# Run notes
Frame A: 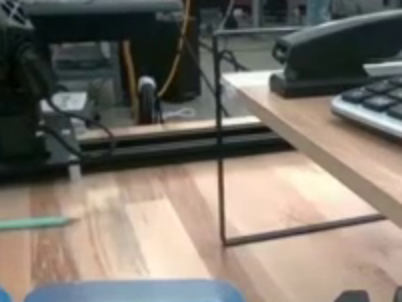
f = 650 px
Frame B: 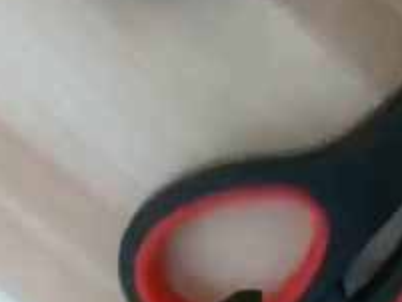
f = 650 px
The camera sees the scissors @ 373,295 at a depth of 0.127 m.
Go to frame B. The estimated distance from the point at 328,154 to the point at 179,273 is 0.045 m.
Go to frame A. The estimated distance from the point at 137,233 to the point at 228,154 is 0.242 m.
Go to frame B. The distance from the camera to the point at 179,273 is 0.144 m.
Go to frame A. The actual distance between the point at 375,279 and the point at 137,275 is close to 0.192 m.
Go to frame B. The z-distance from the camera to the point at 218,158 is 0.135 m.
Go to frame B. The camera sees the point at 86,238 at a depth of 0.148 m.
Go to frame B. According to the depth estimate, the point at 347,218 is 0.123 m from the camera.
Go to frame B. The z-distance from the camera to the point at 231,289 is 0.143 m.
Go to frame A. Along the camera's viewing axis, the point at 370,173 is 0.304 m out.
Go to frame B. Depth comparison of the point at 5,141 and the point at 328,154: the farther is the point at 5,141.
